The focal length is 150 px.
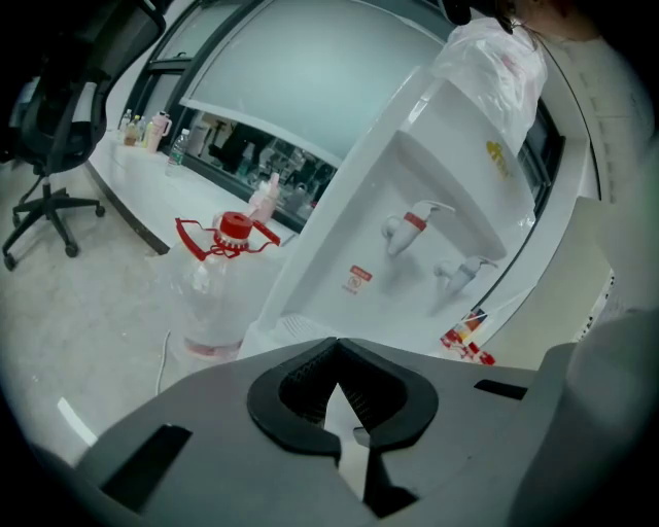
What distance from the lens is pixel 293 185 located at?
1027 mm

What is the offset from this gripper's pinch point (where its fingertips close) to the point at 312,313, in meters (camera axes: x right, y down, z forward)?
(-0.041, 0.035, 0.148)

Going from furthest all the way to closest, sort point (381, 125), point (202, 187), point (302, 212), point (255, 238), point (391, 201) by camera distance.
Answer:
point (302, 212) → point (202, 187) → point (255, 238) → point (391, 201) → point (381, 125)

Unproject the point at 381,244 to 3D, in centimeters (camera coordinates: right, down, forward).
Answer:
(6.8, -2.4, 20.8)

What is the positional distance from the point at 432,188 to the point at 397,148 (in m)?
0.068

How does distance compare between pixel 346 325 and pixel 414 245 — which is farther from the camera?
pixel 346 325

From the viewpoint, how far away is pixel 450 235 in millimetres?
197

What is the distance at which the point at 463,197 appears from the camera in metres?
0.150

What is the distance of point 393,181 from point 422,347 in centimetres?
29.2

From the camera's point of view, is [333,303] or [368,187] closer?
[368,187]

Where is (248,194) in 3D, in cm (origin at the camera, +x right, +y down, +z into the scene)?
(-45.4, -37.0, 75.5)

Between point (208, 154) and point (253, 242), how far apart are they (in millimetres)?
1285

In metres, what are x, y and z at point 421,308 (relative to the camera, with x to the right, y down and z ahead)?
(0.158, 0.082, 0.246)

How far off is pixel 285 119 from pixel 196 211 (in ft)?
2.130

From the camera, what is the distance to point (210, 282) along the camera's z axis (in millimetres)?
243

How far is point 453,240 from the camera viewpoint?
200 millimetres

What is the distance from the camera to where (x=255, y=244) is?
33.9 cm

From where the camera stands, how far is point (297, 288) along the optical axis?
0.240m

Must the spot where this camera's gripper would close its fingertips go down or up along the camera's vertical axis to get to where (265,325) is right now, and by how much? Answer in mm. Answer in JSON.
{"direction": "down", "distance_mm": 53}

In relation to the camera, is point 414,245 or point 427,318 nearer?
point 414,245

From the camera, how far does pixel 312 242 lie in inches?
7.01

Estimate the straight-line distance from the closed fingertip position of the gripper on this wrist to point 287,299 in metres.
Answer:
0.124

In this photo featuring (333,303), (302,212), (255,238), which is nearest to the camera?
(333,303)

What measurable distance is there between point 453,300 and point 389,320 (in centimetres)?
12.1

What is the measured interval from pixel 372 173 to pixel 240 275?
0.935 feet

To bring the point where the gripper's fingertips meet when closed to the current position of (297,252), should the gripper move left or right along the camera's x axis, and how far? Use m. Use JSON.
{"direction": "left", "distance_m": 0.050}

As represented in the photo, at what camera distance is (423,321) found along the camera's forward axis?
0.828ft
